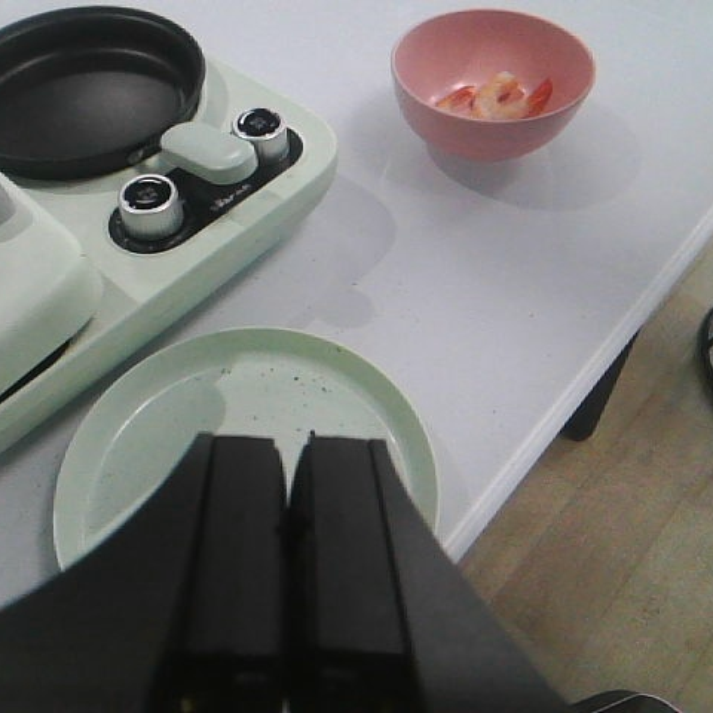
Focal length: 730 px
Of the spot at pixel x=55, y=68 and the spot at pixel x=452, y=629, the spot at pixel x=55, y=68 is lower.
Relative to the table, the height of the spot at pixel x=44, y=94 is 0.054 m.
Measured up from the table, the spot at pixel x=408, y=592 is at 0.267 m.
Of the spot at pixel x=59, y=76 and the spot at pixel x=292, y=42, the spot at pixel x=59, y=76 is higher.
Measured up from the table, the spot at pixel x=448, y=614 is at 0.269 m.
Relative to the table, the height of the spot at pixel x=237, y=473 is 0.253 m.
